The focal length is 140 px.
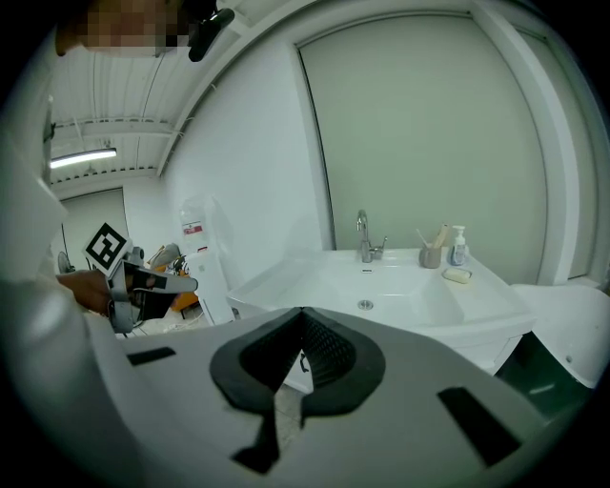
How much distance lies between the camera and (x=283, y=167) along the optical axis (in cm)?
85.7

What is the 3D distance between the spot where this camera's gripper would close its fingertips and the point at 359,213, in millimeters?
526

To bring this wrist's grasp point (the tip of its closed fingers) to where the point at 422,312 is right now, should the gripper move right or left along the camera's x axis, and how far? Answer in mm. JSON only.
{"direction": "right", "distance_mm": 448}

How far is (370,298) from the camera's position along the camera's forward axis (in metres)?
0.586

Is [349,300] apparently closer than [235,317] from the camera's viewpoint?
Yes

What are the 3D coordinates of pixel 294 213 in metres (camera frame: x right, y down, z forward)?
(-0.068, -0.159, 0.887)

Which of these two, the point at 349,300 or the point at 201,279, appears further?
the point at 201,279

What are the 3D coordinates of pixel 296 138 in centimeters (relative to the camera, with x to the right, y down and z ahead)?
(-4.9, -60.5, 77.0)

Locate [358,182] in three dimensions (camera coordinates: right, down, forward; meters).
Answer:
(0.319, -0.331, 0.791)

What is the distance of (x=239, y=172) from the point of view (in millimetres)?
1074

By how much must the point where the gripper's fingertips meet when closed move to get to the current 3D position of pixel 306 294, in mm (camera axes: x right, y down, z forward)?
(14, 199, 518)

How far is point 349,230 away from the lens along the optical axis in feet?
2.895

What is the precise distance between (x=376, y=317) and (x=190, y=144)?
2730 millimetres

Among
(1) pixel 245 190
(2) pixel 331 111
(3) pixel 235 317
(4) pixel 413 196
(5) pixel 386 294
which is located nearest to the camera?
(5) pixel 386 294

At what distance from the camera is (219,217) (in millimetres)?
1344

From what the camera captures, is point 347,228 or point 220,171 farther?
point 220,171

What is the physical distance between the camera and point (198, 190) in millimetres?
1509

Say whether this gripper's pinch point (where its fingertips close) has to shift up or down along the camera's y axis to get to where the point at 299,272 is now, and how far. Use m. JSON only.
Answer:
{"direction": "down", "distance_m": 0.117}

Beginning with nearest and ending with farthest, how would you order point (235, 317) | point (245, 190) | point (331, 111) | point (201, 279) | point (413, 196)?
point (413, 196) → point (331, 111) → point (245, 190) → point (201, 279) → point (235, 317)

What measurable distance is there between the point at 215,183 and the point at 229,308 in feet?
4.419

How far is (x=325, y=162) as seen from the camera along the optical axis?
86.1cm

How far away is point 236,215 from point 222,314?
1081 millimetres

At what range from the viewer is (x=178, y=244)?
97.34 inches

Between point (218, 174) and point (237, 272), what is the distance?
3.275 ft

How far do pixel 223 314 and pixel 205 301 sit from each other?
0.819 feet

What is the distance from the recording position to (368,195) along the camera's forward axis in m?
0.781

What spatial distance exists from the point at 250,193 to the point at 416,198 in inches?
43.71
